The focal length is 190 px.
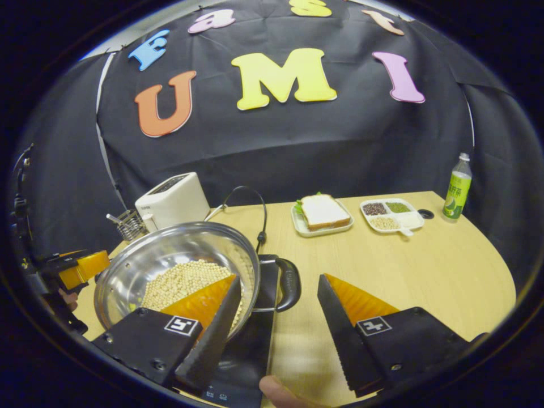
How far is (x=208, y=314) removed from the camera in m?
0.08

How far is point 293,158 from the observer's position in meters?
0.61

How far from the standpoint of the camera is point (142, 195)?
29.82 inches

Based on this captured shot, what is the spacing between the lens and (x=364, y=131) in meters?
0.52

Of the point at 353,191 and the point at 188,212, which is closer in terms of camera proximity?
the point at 188,212

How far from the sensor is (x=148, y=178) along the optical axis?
28.43 inches

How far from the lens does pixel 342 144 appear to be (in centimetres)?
56.1

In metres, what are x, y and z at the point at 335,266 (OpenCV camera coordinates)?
(0.113, 0.126, 0.291)

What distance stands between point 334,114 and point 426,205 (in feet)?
1.46

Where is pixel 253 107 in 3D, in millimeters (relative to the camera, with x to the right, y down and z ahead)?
(-66, -377, 542)

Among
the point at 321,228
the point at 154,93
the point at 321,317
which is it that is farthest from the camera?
the point at 154,93

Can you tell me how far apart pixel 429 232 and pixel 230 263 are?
1.431ft

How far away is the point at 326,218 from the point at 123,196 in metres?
0.98

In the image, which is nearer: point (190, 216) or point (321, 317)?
point (321, 317)

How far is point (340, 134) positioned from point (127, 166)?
96.9cm

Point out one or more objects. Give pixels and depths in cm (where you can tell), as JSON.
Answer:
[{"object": "green bottle", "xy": [457, 188]}, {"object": "light wooden table", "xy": [424, 266], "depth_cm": 22.4}, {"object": "black cloth wall", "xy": [282, 147], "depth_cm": 59.4}, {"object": "plated sandwich", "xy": [322, 213], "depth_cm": 41.7}]

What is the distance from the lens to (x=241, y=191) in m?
0.69

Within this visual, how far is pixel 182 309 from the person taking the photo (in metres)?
0.08
